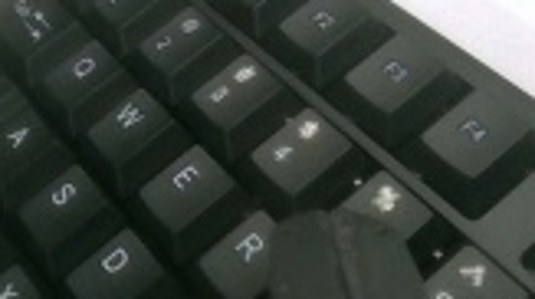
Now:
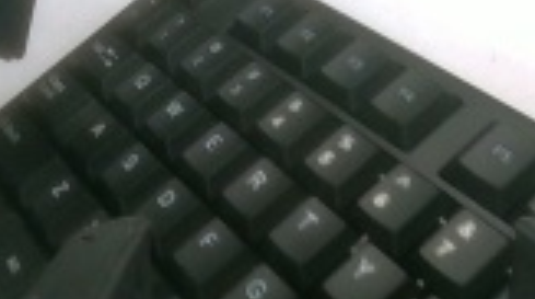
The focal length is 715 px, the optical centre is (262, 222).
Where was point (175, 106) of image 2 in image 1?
[130, 112]
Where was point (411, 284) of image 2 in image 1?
out of view
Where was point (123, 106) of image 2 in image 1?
[54, 104]
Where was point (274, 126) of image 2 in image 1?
[275, 161]
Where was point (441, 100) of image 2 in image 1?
[526, 143]
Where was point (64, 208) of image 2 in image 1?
out of view
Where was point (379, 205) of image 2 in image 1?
out of view
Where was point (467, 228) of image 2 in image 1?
out of view
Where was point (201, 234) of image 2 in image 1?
out of view
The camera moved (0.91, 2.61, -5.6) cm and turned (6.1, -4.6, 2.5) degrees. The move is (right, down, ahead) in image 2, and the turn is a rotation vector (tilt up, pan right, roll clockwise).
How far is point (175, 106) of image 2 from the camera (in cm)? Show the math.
Same point in image 1: (130, 112)
Lens distortion: small
Without the rotation = (130, 112) rotated by (-6.1, 4.6, -2.5) degrees = (187, 194)
Shift in y = 194 - 106 = 88 px
Pixels from centre = 194 - 222 = -28 px
Depth = (focal length * move down - pixels from centre * move ahead) / shift = (715 * 2.61 - (-28) * (-5.6)) / 88 = (1866.15 - 156.8) / 88 = 1709.35 / 88 = 19.4 cm
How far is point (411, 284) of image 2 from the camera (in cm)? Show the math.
Same point in image 1: out of view, so can't triangulate
Estimated depth ≈ 14.6 cm
